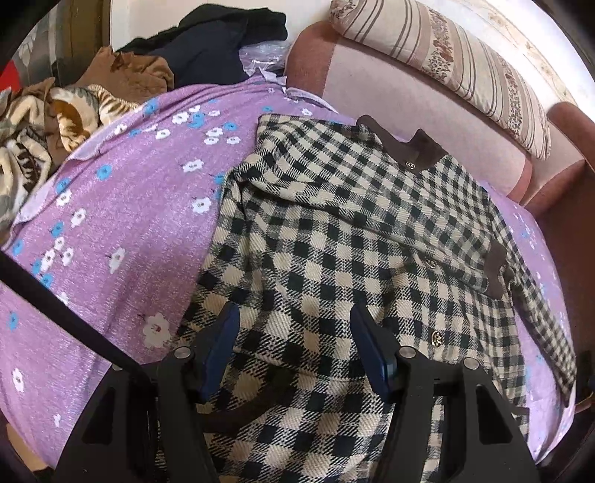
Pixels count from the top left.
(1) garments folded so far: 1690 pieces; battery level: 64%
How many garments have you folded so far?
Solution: 1690 pieces
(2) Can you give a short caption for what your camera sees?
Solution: A robot gripper reaches over a checked shirt laid out on a flowery cover.
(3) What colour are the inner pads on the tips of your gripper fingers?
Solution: Dark blue
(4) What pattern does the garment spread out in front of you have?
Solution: It has a black and cream checked pattern.
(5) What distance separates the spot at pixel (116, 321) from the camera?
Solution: 129 mm
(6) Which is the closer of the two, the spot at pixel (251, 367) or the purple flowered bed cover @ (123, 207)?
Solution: The spot at pixel (251, 367)
